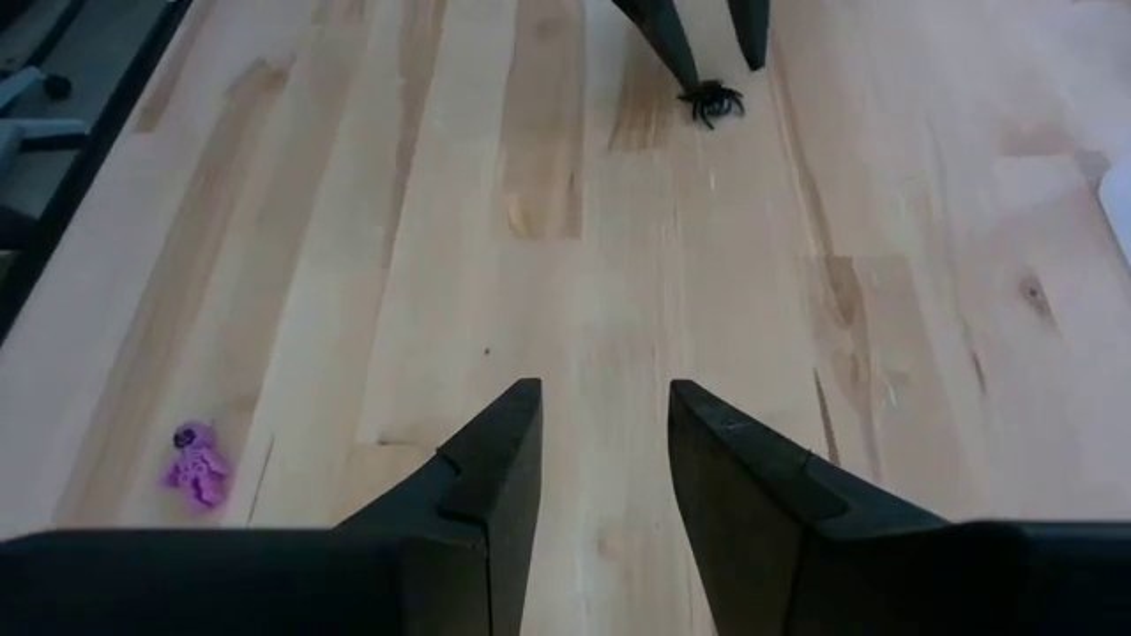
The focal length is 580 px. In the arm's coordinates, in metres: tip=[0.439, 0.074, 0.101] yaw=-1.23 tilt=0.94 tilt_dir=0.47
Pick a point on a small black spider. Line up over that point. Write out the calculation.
Small black spider: at (713, 99)
Spot straight below the gripper: (643, 531)
Error right in the picture ~ 0.050 m
Error up in the picture ~ 0.198 m
Picture right, in the arm's axes = (cos(yaw), sin(yaw)) = (cos(-1.23), sin(-1.23)) = (0.334, -0.942)
Picture up, in the arm's axes = (-sin(yaw), cos(yaw)) = (0.942, 0.334)
Move = error right * picture right + error up * picture up = 0.050 * (0.334, -0.942) + 0.198 * (0.942, 0.334) = (0.203, 0.019) m
New position = tip + move = (0.439, 0.074) + (0.203, 0.019) = (0.642, 0.093) m
Distance to move = sqrt(0.203**2 + 0.019**2) = 0.204 m
Lined up before moving (within 0.02 m)? 0.204 >= 0.02, so no
